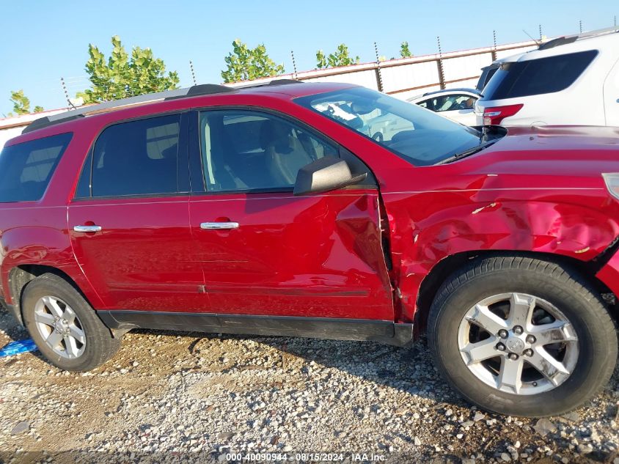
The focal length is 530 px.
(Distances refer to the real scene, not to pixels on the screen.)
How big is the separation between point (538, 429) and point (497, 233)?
0.99 metres

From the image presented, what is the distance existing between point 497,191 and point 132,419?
2.58m

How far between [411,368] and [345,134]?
152 centimetres

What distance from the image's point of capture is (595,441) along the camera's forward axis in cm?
242

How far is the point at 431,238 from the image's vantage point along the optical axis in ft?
8.48

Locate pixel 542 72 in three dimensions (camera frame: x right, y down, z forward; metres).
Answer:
(2.48, -1.70, 5.64)

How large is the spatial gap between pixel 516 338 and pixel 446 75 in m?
24.3

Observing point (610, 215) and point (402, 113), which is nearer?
point (610, 215)

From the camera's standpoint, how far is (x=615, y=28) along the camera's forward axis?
18.1 feet

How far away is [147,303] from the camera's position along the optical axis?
3628 mm

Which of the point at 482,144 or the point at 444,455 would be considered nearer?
the point at 444,455

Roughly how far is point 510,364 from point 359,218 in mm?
1030

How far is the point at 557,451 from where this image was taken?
7.89ft

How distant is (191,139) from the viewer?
3276 mm

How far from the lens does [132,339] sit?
458 cm

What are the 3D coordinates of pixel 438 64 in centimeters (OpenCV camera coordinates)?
(596, -774, 2453)

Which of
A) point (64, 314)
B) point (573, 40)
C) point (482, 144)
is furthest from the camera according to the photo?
point (573, 40)

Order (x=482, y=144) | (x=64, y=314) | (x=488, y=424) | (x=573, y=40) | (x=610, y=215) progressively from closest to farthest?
(x=610, y=215)
(x=488, y=424)
(x=482, y=144)
(x=64, y=314)
(x=573, y=40)

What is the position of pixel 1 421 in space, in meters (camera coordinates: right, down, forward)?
(-2.12, 1.30, 3.65)

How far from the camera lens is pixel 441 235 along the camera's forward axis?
8.39ft

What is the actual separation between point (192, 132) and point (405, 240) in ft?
4.99

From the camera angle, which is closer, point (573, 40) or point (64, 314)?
point (64, 314)

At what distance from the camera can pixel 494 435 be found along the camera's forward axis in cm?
259
